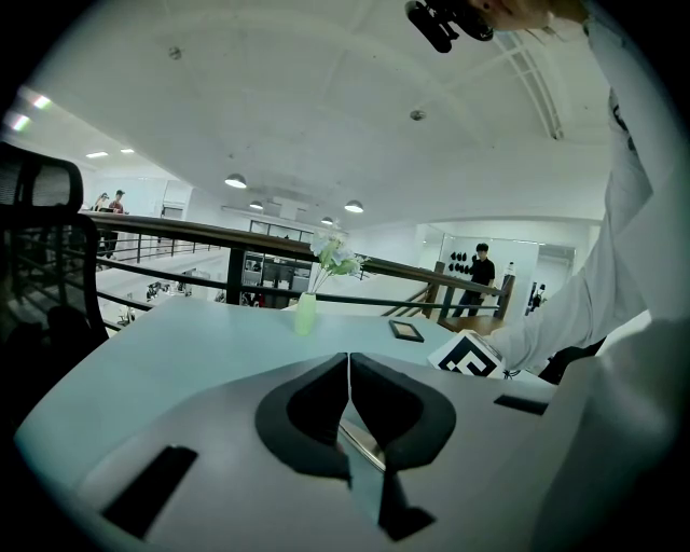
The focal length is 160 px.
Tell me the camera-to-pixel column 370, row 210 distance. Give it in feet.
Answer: Pixel column 370, row 210 is at a depth of 17.1 ft.
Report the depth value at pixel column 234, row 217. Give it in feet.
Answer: Measured from the camera, pixel column 234, row 217 is 18.8 ft away.
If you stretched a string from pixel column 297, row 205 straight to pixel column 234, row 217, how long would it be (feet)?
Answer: Straight-line distance, pixel column 297, row 205 to pixel column 234, row 217: 9.2 ft.
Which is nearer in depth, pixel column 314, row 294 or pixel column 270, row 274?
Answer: Of the two, pixel column 314, row 294 and pixel column 270, row 274, the one nearest the camera is pixel column 314, row 294.
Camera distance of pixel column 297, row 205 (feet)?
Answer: The distance between the lens and pixel column 297, row 205 is 18.2 ft.
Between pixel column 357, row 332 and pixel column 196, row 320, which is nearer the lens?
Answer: The nearer to the camera, of pixel column 196, row 320 and pixel column 357, row 332, is pixel column 196, row 320.
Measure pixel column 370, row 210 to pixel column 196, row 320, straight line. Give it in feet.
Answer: Pixel column 370, row 210 and pixel column 196, row 320 are 18.1 ft apart.
